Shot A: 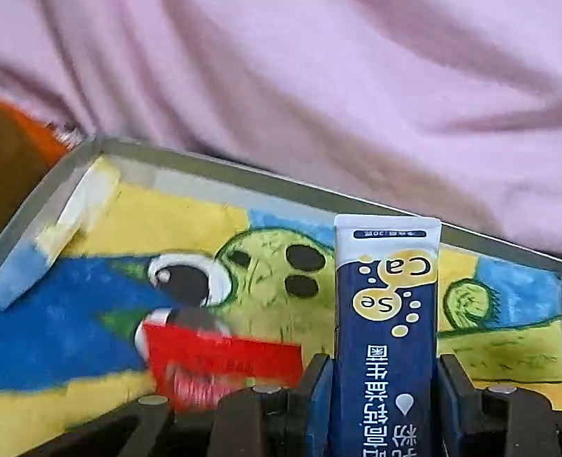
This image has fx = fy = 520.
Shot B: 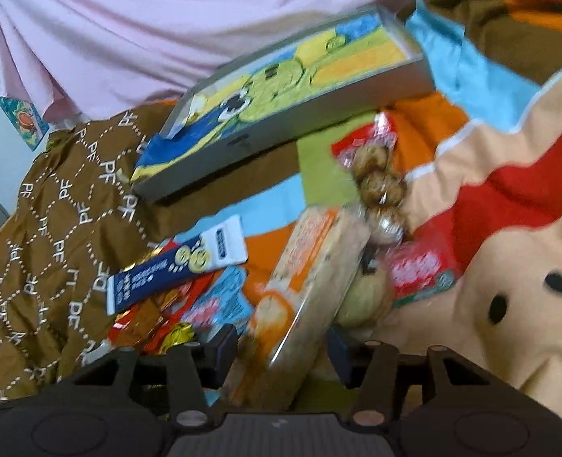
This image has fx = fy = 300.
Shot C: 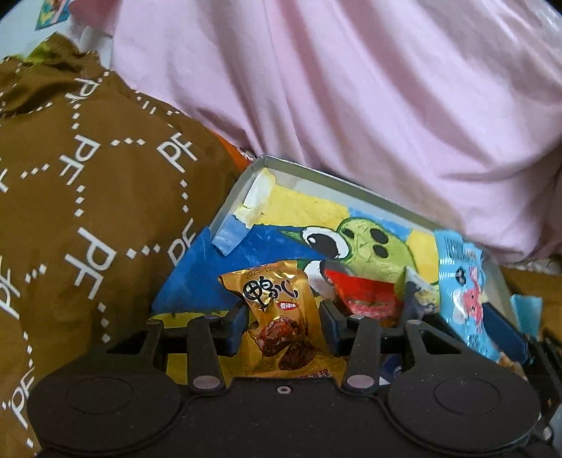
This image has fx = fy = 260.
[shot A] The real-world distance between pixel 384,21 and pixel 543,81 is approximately 4.3 inches.
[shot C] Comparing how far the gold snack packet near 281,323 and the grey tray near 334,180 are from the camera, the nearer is the gold snack packet.
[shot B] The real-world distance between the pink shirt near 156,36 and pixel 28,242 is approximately 16.2 inches.
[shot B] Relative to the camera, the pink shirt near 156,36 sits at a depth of 16.7 inches.
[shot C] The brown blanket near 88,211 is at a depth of 4.6 inches.
